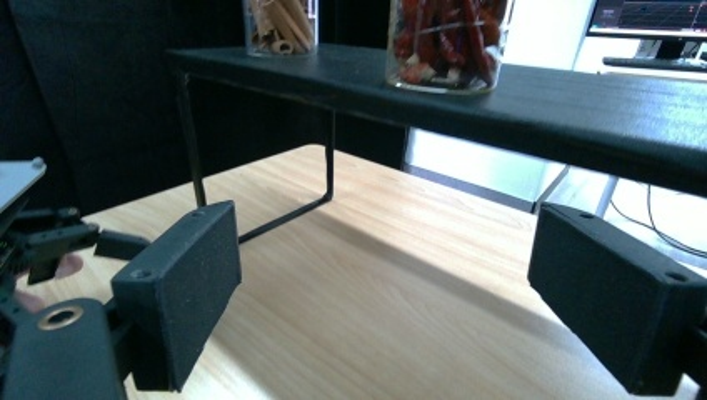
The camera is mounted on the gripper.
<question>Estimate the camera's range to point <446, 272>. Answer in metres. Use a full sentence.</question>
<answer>The camera sees point <446, 272> at a depth of 0.400m.</answer>
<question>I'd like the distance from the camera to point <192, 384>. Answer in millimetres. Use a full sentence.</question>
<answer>Point <192, 384> lies at roughly 272mm from the camera.</answer>
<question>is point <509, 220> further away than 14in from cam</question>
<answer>yep</answer>
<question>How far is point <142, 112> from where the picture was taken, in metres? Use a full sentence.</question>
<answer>The range from the camera to point <142, 112> is 1.185m.</answer>
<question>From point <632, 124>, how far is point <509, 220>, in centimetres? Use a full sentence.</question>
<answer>The distance from point <632, 124> to point <509, 220> is 37.9cm.</answer>
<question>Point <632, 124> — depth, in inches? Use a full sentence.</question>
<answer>Seen from the camera, point <632, 124> lies at a depth of 5.8in.</answer>
